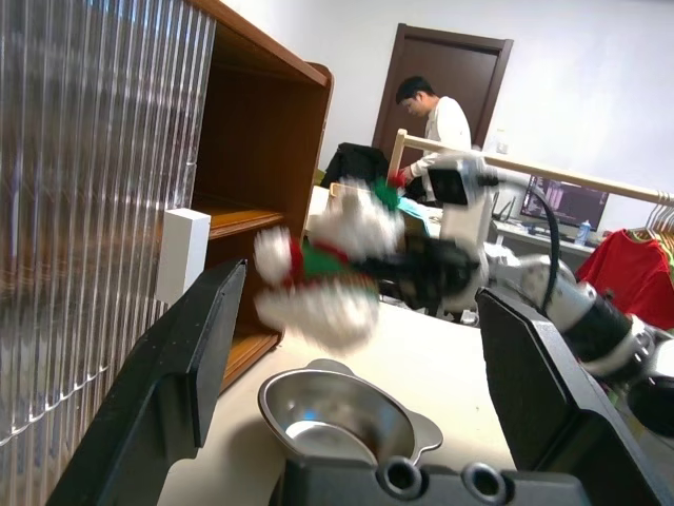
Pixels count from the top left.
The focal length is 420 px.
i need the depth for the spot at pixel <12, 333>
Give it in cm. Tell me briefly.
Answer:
The distance between the lens and the spot at pixel <12, 333> is 18.0 centimeters.
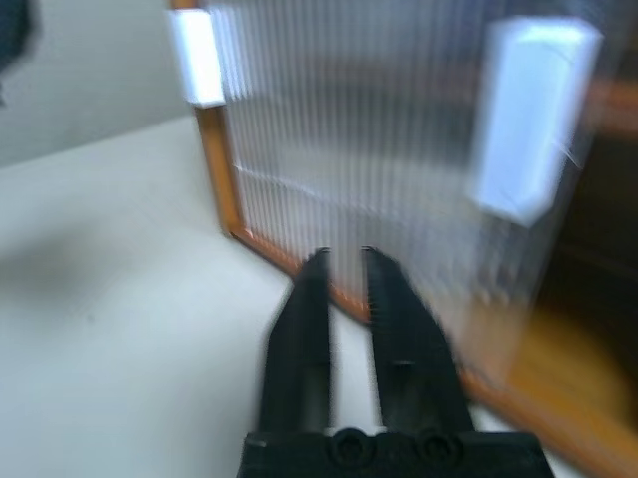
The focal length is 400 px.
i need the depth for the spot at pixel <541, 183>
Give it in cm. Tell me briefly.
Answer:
The distance between the lens and the spot at pixel <541, 183> is 15.2 centimeters.
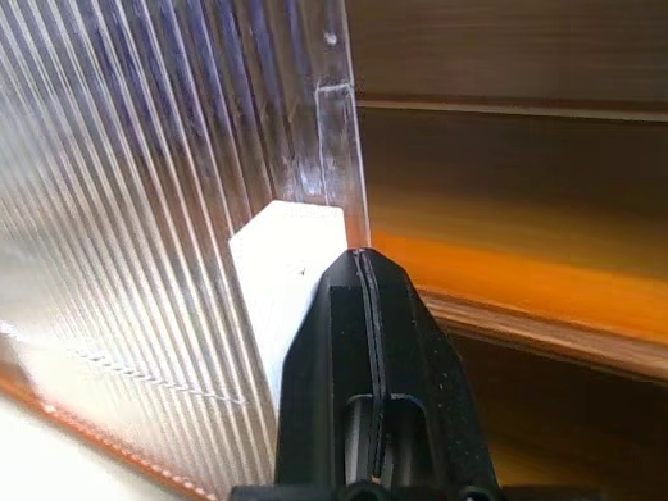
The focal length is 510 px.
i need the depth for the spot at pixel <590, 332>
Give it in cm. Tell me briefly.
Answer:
The distance between the lens and the spot at pixel <590, 332> is 30.0 centimeters.
